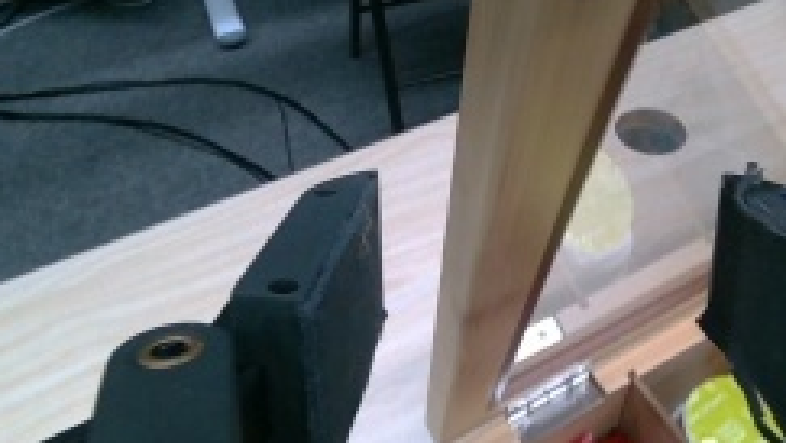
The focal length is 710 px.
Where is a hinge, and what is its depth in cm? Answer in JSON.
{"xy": [561, 399], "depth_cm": 27.2}
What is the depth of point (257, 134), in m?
1.430
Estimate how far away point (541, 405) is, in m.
0.270
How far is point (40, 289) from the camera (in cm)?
39.7
